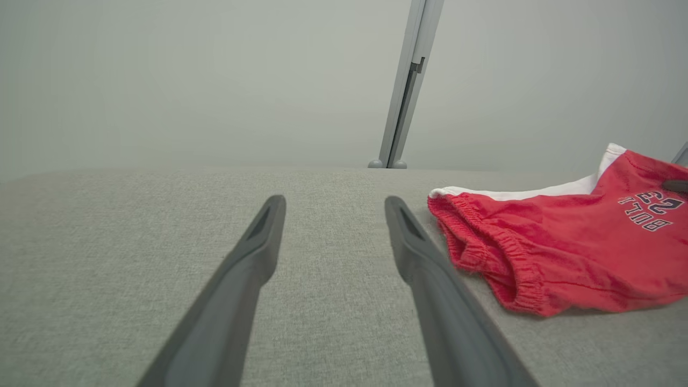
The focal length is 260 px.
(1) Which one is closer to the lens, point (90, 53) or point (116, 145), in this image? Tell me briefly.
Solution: That would be point (90, 53).
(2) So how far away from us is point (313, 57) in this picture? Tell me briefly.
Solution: Somewhere near 56.0 centimeters.
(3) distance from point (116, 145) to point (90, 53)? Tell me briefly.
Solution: Approximately 20.0 centimeters.
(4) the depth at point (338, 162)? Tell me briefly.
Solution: 69.6 centimeters or so.
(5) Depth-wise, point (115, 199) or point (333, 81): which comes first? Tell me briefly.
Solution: That's point (115, 199).
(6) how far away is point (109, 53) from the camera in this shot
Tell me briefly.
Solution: 50.0 centimeters or so.
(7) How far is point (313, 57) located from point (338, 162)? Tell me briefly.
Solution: Around 25.9 centimeters, point to point.
